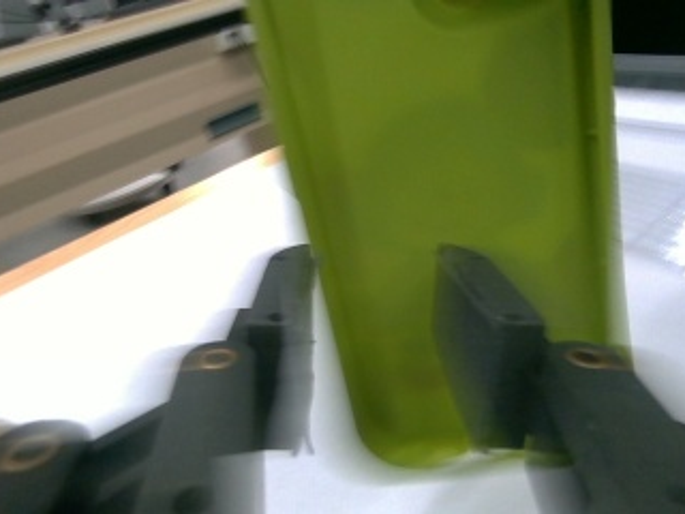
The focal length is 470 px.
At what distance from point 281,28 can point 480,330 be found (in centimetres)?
8.6

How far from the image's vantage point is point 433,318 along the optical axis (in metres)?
0.116

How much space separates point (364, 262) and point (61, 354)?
0.251m

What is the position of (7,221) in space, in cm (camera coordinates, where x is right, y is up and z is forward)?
(-91.3, 9.7, 122.8)

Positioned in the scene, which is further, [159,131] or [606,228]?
[159,131]

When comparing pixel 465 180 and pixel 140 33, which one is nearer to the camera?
pixel 465 180

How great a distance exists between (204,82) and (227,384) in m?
1.515

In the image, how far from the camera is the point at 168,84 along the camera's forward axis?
4.432 feet

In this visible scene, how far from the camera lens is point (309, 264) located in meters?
0.107

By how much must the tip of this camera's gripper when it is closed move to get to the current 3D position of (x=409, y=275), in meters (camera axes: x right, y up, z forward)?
(0.011, 0.003, 0.005)

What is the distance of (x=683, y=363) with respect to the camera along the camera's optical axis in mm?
200

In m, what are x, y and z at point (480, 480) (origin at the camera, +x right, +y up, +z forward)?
(0.051, -0.083, 0.174)

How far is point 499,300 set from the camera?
8.1 centimetres

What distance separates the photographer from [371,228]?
4.91 inches

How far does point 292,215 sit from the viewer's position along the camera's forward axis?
381mm

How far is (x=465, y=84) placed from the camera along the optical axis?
0.328 ft

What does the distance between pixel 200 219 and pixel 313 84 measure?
0.313 m

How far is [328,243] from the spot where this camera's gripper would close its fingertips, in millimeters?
15

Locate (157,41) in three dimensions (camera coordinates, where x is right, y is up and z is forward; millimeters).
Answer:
(-433, 503, 1066)

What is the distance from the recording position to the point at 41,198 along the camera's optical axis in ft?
4.124

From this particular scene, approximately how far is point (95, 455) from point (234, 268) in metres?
0.274

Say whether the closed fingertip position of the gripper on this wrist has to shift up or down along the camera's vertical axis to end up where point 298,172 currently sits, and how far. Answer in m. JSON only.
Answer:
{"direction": "up", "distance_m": 0.030}

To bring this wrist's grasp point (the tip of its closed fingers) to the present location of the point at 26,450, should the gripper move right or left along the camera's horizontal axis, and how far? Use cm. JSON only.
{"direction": "left", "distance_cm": 4.4}

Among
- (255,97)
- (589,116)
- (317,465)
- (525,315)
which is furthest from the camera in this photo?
(255,97)

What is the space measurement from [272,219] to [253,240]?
3.3 centimetres

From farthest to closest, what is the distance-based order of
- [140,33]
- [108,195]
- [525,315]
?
[108,195] > [140,33] > [525,315]
